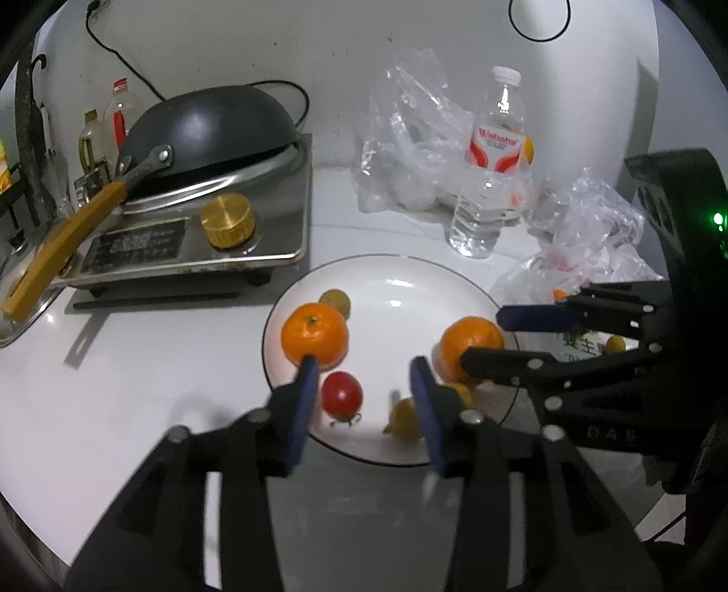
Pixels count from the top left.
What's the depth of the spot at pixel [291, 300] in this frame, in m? 0.201
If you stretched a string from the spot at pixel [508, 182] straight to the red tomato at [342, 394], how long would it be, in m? 0.261
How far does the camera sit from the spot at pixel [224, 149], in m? 0.260
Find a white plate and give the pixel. [401, 283]
